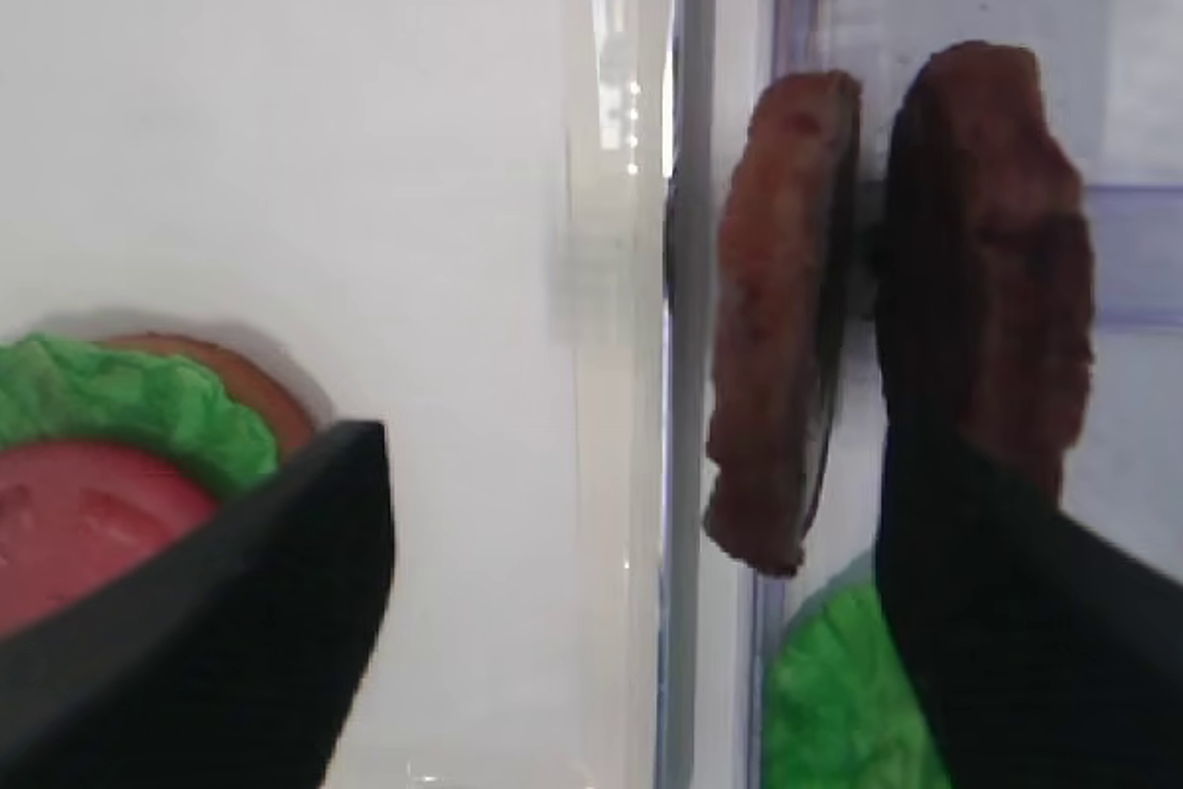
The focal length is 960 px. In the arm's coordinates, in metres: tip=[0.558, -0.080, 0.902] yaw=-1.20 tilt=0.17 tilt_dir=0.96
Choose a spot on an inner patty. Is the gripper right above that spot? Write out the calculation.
Inner patty: pixel (783, 318)
Spot straight below the gripper: (677, 281)
Gap right in the image ≈ 0.021 m
Gap up in the image ≈ 0.014 m, after correcting for the viewing angle (in raw pixels, the point is below the landing spot)
Image right, in the arm's axes = (cos(yaw), sin(yaw)) = (cos(-1.20), sin(-1.20)) = (0.362, -0.932)
Image up, in the arm's axes = (-sin(yaw), cos(yaw)) = (0.932, 0.362)
Move = gap right * image right + gap up * image up = 0.021 * (0.362, -0.932) + 0.014 * (0.932, 0.362) = (0.021, -0.015) m
Target = tip + move = (0.558, -0.080) + (0.021, -0.015) = (0.579, -0.095) m
Distance to move = sqrt(0.021^2 + (-0.015)^2) = 0.026 m
Lined up (within 0.02 m)? 0.026 >= 0.02, so no
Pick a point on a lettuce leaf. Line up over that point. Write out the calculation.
Lettuce leaf: pixel (846, 691)
Spot straight below the gripper: (677, 281)
Gap right in the image ≈ 0.044 m
Gap up in the image ≈ -0.097 m
Image right, in the arm's axes = (cos(yaw), sin(yaw)) = (cos(-1.20), sin(-1.20)) = (0.362, -0.932)
Image up, in the arm's axes = (-sin(yaw), cos(yaw)) = (0.932, 0.362)
Move = gap right * image right + gap up * image up = 0.044 * (0.362, -0.932) + (-0.097) * (0.932, 0.362) = (-0.074, -0.076) m
Target = tip + move = (0.558, -0.080) + (-0.074, -0.076) = (0.484, -0.156) m
Distance to move = sqrt((-0.074)^2 + (-0.076)^2) = 0.106 m
Lined up before moving (within 0.02 m)? 0.106 >= 0.02, so no
